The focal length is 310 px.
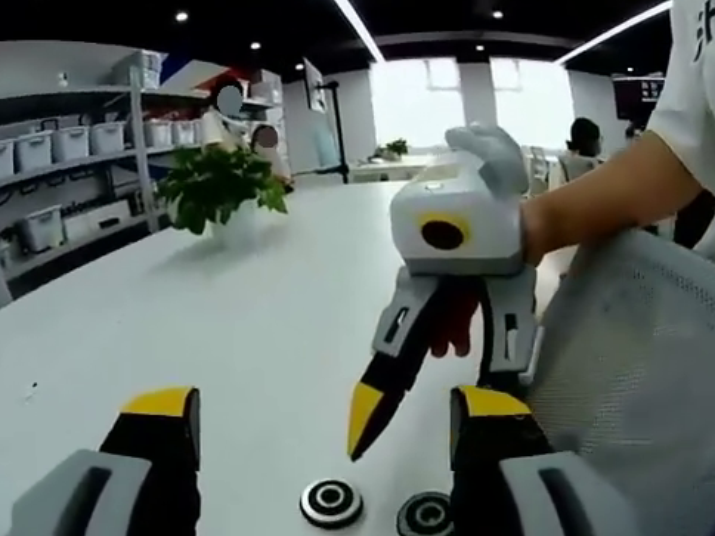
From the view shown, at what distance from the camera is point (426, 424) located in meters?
0.25

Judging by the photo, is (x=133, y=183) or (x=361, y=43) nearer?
(x=133, y=183)

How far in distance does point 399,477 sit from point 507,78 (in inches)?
243.16

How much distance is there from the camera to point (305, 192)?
68.97 inches

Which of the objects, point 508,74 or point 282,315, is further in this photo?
point 508,74

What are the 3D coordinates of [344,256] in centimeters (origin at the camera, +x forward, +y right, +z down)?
(68.4, -2.8, -2.6)

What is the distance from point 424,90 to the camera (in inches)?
191.43

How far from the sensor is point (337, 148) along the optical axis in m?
2.14

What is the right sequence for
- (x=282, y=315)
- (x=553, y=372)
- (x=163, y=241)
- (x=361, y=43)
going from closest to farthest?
(x=553, y=372) < (x=282, y=315) < (x=163, y=241) < (x=361, y=43)

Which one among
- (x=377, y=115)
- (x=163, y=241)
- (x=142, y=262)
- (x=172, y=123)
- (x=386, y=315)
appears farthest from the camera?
(x=377, y=115)

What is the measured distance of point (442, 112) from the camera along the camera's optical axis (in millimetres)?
4929

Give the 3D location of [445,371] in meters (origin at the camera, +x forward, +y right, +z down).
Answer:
(0.318, 0.096, 0.113)

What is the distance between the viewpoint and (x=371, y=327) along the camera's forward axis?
0.42 metres

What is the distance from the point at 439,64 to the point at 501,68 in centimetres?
118.3

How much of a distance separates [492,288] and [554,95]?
6333mm

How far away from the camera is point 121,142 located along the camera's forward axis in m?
1.71

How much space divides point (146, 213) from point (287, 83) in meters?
4.31

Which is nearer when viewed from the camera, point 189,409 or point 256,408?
point 189,409

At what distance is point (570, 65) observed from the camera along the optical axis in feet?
13.05

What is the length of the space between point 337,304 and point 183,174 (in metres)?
0.55

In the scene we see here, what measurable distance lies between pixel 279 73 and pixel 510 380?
5963mm

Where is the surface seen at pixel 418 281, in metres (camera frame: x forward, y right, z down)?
(0.206, 0.041, 0.009)

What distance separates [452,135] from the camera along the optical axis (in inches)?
6.61
